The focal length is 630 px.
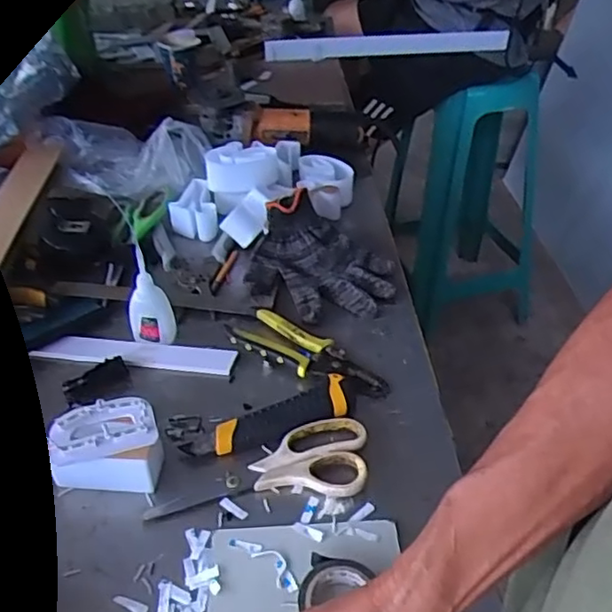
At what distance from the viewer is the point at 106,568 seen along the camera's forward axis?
1.519 feet

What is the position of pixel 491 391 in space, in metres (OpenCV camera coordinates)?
(0.497, 0.229, 1.686)

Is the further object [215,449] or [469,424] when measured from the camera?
[469,424]

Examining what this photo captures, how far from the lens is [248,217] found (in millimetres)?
769

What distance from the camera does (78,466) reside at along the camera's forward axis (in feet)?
1.607

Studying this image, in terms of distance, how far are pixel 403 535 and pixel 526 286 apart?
1.476 metres

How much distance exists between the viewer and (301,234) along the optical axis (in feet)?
2.424

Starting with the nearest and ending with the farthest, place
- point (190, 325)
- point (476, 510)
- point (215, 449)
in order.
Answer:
point (476, 510)
point (215, 449)
point (190, 325)

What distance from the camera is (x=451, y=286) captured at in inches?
68.98

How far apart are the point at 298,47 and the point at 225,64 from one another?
156 millimetres

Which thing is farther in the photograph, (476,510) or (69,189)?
(69,189)

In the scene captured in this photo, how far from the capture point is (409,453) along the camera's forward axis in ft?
1.768

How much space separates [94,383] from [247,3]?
4.423 ft

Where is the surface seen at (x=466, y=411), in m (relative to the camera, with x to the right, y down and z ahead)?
(0.418, 0.275, 1.637)

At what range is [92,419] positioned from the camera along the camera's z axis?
0.516m

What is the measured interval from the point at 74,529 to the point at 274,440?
173mm

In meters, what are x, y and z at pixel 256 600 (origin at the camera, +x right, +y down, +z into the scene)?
(-0.034, 0.205, 0.438)

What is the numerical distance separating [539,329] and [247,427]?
1506 mm

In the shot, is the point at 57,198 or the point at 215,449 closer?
the point at 215,449

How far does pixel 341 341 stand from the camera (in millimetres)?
646

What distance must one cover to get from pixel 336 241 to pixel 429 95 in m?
0.831

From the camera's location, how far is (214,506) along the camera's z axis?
0.501 meters

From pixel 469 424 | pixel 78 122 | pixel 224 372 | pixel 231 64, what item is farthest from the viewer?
pixel 469 424
